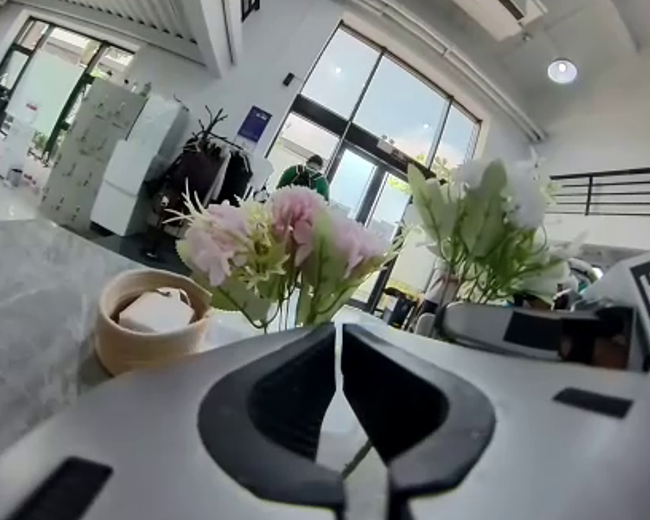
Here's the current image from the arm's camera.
How far is the spot at pixel x=266, y=176 from me, looking through this camera?
Answer: About 9.6 ft
Tell me the distance from the camera to the spot at pixel x=437, y=7.
Answer: About 8.0 ft
What distance separates the spot at pixel x=309, y=66 from the spot at pixel x=456, y=47?
Answer: About 8.5 ft
Do you think the spot at pixel x=309, y=66 or the spot at pixel x=373, y=295 is closer to the camera?
Answer: The spot at pixel x=309, y=66
